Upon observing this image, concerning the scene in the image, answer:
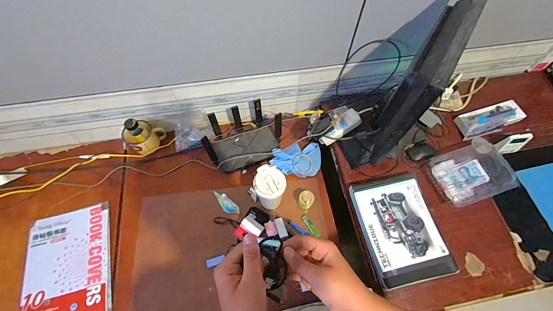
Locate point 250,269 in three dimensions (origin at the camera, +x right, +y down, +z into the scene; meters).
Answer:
(-0.030, 0.130, 0.291)

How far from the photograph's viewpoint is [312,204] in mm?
843

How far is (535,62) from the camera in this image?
3.115ft

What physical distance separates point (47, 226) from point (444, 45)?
1153 millimetres

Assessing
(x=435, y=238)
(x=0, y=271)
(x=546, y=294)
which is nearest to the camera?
(x=435, y=238)

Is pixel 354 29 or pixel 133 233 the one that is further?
pixel 133 233

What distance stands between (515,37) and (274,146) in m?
0.951

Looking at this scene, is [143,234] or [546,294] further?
[546,294]

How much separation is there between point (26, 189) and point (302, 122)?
3.068 feet

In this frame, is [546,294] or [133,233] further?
[546,294]

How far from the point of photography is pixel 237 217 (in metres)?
0.817

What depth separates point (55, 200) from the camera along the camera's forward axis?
0.854m

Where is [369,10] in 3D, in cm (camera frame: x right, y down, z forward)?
(25.0, -38.7, 68.5)

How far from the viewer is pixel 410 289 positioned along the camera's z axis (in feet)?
2.154

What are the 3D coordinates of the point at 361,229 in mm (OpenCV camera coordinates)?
(239, 206, 711)

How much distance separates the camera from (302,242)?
0.347m

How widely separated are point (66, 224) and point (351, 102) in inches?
39.45

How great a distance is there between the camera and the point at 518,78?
0.999 m

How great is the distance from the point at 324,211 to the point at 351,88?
0.430m

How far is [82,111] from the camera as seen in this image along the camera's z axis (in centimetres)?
86.4

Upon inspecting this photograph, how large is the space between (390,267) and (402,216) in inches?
5.68

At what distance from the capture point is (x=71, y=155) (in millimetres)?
924

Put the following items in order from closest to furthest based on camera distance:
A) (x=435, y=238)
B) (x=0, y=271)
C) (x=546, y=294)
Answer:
1. (x=435, y=238)
2. (x=0, y=271)
3. (x=546, y=294)
